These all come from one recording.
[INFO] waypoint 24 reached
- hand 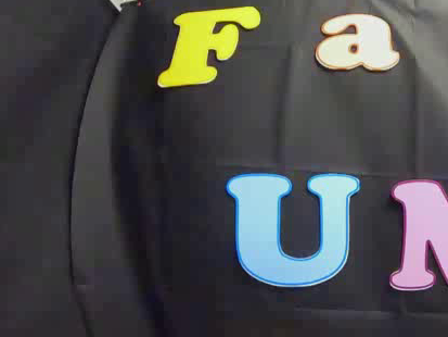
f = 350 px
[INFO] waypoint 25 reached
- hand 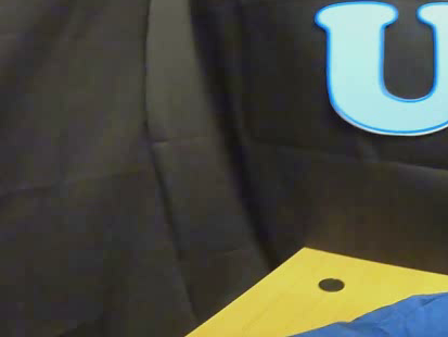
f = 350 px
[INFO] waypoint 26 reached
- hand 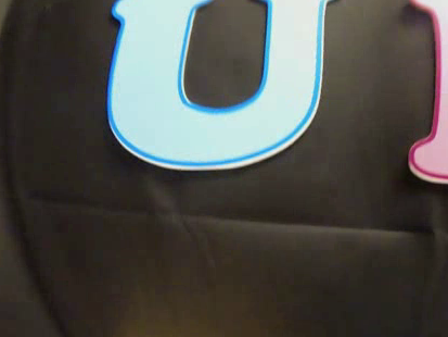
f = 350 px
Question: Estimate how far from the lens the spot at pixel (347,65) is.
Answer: 0.362 m

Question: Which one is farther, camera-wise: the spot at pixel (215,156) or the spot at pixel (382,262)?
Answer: the spot at pixel (215,156)

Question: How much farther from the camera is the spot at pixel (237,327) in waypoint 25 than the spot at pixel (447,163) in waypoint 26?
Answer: 0.172 m

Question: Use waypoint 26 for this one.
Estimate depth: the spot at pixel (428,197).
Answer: 0.326 m

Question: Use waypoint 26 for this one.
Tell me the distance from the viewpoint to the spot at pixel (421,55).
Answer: 0.333 m

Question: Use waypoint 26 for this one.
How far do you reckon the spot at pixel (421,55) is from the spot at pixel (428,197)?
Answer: 0.190 m

